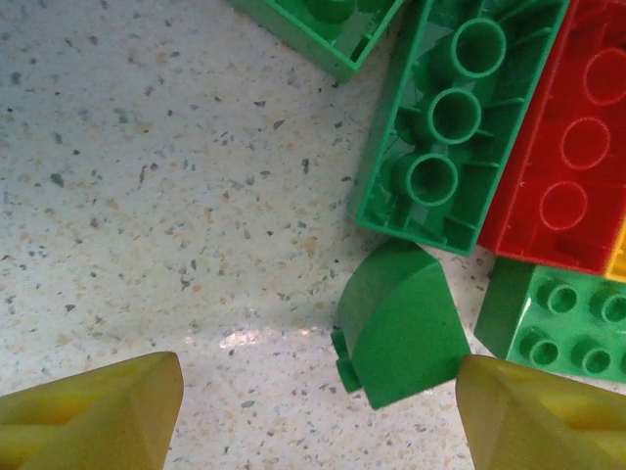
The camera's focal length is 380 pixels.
the red brick located at (572, 137) camera distance ... 9cm
the upturned long green brick located at (455, 127) depth from viewpoint ... 10cm
the small green curved brick located at (401, 338) depth estimate ... 9cm
lens-to-spot at (274, 29) distance ... 10cm
spatial distance the red brick located at (572, 137) to the upturned long green brick located at (455, 127) ... 3cm
